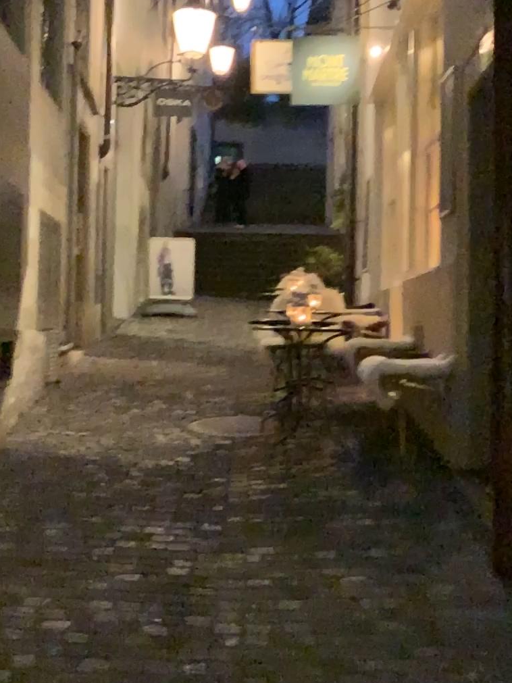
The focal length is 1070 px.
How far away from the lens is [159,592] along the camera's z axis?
3.81m

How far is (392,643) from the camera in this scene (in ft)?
11.1

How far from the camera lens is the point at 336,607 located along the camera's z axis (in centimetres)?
370

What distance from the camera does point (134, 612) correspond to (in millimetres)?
3603

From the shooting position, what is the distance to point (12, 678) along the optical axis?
3.04 metres
